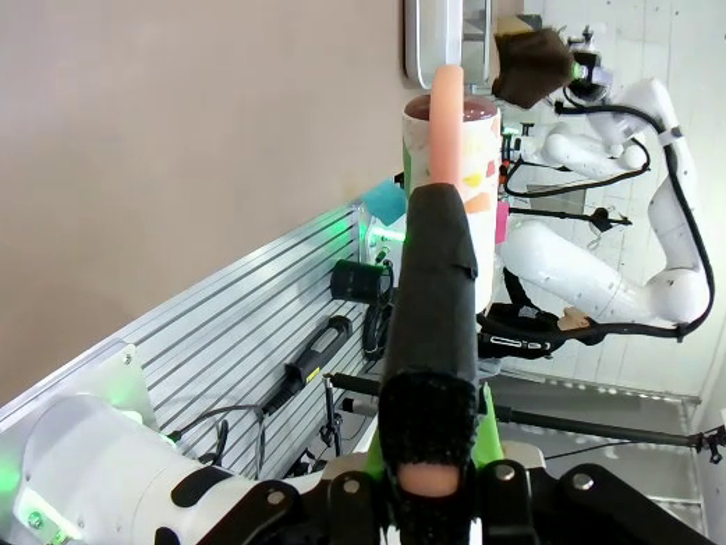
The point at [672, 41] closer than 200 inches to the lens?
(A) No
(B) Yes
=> B
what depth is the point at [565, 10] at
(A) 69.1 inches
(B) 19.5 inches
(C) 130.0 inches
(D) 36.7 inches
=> C
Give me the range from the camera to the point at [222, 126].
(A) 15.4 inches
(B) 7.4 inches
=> A
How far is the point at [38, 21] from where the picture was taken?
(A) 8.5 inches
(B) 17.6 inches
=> A
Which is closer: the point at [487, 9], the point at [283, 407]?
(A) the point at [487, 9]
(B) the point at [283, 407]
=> B
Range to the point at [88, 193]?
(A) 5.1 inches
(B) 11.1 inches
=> B
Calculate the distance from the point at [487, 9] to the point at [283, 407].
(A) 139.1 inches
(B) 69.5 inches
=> B
